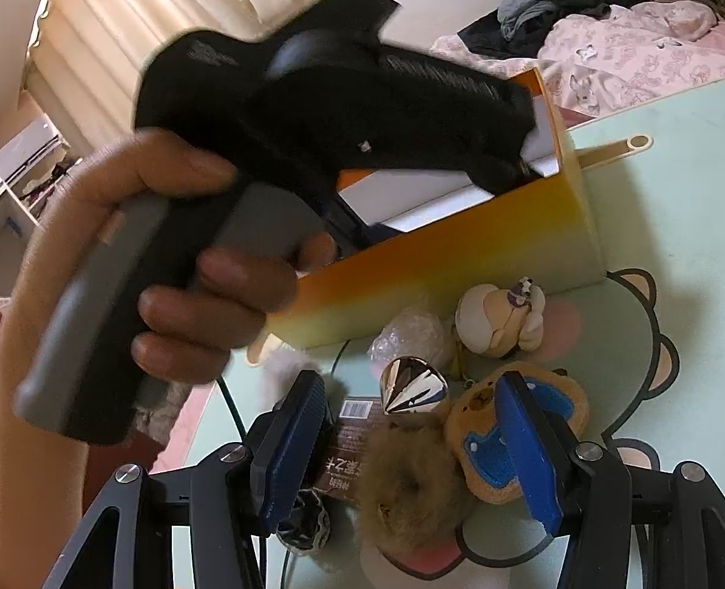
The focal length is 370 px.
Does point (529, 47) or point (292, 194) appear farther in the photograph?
point (529, 47)

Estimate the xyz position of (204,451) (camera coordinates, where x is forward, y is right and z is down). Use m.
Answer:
(0.314, -0.155, 0.149)

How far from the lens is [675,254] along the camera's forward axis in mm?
123

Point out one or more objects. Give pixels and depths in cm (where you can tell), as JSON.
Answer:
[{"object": "barcoded dark wrapper", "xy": [352, 442], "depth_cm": 15.9}, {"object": "bear-shaped pouch", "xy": [489, 424]}, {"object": "brown furry scrunchie", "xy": [410, 509], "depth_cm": 11.8}]

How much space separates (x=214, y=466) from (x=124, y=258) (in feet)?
0.194

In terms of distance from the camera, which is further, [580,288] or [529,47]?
[529,47]

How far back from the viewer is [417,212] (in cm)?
29.5

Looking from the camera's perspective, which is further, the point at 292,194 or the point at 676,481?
the point at 292,194

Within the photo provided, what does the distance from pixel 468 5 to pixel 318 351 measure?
1.299m

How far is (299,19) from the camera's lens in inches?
3.70

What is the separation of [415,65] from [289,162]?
0.045 m

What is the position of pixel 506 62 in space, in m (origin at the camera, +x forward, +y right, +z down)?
(0.501, 0.229, -0.388)

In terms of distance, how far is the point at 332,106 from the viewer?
91 mm

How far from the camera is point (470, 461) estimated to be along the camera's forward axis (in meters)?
0.117

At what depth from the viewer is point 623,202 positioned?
16.1cm

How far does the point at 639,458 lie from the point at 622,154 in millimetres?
183

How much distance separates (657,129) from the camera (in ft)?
0.545

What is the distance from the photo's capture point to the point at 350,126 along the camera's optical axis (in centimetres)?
9.8
